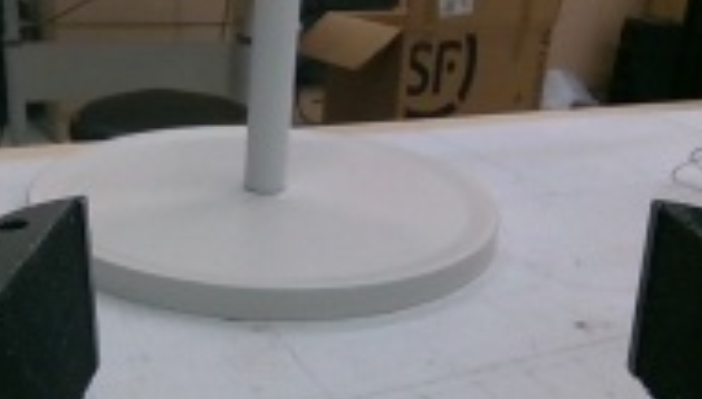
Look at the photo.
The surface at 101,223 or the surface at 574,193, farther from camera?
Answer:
the surface at 574,193
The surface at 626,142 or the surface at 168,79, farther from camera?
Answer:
the surface at 168,79
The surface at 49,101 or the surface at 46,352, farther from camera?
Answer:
the surface at 49,101
